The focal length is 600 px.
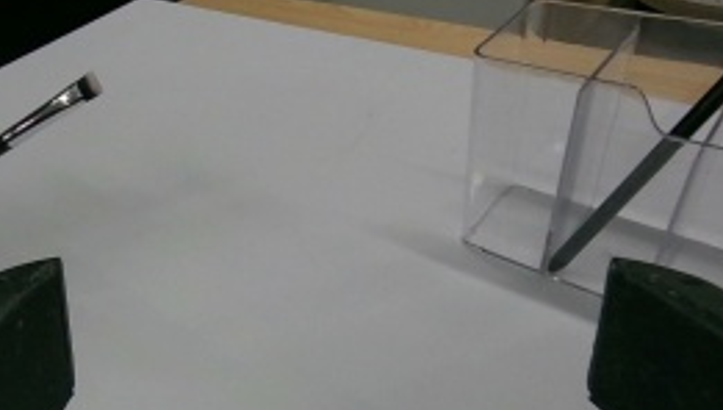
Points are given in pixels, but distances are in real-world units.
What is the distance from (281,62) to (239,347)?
0.936ft

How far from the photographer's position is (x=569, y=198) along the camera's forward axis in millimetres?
260

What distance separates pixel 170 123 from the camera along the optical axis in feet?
1.394

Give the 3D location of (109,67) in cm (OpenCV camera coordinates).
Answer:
(-22.0, -12.0, 50.8)

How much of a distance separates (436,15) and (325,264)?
1.447 metres

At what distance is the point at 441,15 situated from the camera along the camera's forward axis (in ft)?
5.348

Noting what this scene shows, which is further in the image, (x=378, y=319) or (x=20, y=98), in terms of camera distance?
(x=20, y=98)

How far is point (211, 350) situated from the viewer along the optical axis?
26.3cm

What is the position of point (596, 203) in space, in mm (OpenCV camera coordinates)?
(91, 0, 253)

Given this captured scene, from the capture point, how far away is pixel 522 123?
0.253 meters

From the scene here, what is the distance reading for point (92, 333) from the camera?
0.273 meters

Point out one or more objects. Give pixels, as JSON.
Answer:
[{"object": "clear organizer", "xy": [660, 150]}]

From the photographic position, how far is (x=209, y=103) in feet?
1.451

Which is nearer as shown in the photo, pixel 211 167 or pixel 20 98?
pixel 211 167

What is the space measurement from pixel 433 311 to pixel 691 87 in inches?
5.47

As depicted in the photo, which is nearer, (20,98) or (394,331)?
(394,331)

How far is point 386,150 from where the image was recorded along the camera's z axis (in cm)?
37.9

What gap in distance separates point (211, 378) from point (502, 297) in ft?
0.443
